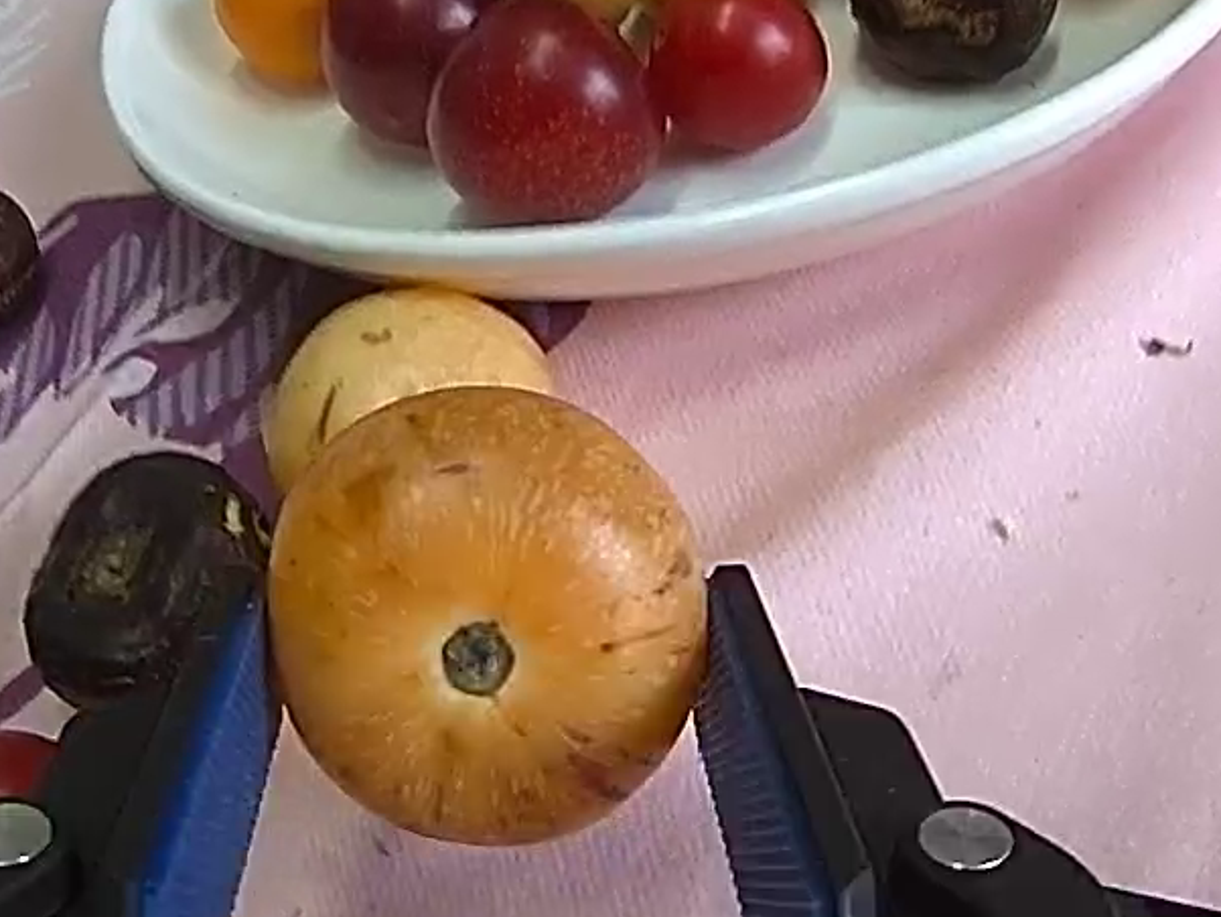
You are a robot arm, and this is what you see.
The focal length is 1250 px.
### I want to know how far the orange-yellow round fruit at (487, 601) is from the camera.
10.3 centimeters

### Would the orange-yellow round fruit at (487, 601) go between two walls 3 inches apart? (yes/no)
Yes

